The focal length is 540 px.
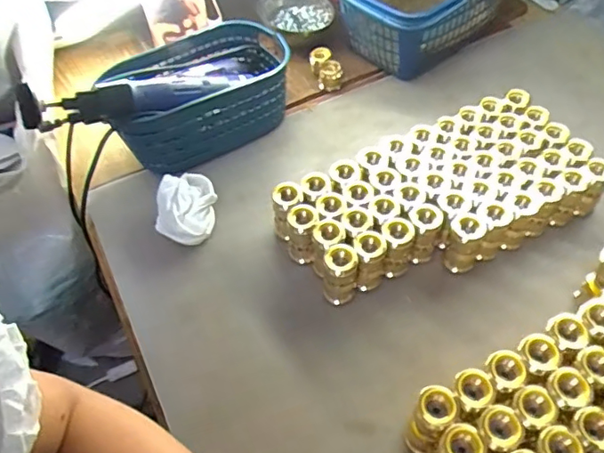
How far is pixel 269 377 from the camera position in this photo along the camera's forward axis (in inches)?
19.17

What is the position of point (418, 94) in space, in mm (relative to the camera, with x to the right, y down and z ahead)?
(154, -174, 709)

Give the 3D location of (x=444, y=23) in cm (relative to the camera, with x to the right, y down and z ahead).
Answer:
(17.9, -25.5, 67.3)

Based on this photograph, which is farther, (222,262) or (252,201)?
(252,201)

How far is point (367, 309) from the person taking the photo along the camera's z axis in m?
0.536

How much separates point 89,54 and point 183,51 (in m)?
0.225

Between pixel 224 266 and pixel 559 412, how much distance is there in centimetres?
33.9

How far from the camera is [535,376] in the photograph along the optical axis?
1.395 ft

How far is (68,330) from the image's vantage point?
0.823 m

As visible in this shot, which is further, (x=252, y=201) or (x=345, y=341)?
(x=252, y=201)

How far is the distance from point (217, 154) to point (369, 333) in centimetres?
29.7

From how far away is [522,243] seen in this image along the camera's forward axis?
576mm

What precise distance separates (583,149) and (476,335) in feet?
0.784

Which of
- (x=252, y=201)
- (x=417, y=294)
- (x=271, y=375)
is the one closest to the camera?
(x=271, y=375)

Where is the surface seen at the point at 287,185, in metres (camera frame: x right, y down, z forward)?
(-0.015, -0.042, 0.558)

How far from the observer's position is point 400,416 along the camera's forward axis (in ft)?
1.533

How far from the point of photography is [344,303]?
1.773 ft

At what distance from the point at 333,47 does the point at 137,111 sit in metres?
0.339

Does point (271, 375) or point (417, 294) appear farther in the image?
point (417, 294)

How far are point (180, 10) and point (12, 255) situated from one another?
1.252 ft

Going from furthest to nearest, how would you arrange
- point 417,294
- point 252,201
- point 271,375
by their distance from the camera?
point 252,201
point 417,294
point 271,375

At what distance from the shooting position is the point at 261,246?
58.7cm

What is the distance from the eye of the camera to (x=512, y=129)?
1.979 ft
